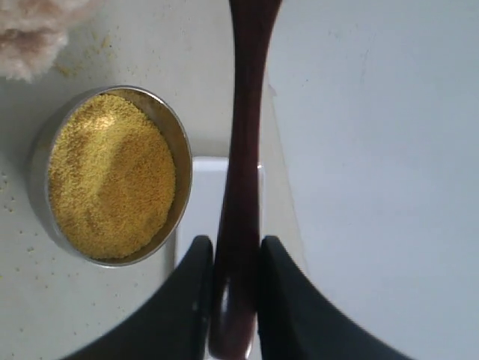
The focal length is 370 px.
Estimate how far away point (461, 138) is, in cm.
48.1
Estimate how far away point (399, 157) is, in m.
0.54
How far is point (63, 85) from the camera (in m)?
0.31
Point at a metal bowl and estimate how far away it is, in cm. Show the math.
Location: (147, 101)
Edges: (64, 248), (159, 98)
Apparent size = √((159 − 64)² + (248 − 98)²) = 178 px
True size ≈ 13.6 cm
Distance = focal length × true size / apparent size = 370 × 13.6 / 178 = 28.3 cm
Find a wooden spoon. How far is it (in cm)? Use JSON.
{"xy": [235, 271], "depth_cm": 10.3}
